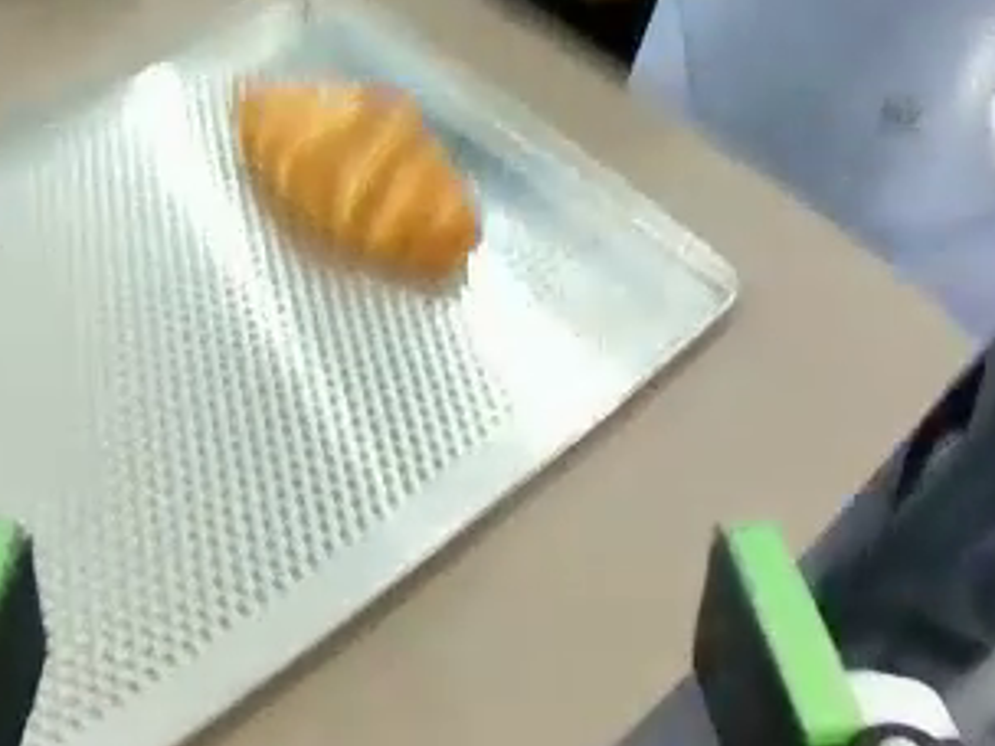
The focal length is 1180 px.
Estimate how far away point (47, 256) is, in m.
0.533
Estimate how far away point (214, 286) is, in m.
0.526
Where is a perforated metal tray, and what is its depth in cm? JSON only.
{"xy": [234, 426], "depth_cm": 47.3}
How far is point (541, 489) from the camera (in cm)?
46.1
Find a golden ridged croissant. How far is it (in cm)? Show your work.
Pixel: (345, 161)
Edge pixels: (256, 181), (463, 181)
Size in pixels = 463 - 256 = 207 px
Actual size ≈ 9.8 cm
Distance from the camera = focal length · actual size / size in pixels = 1180 · 9.8 / 207 = 55.9 cm
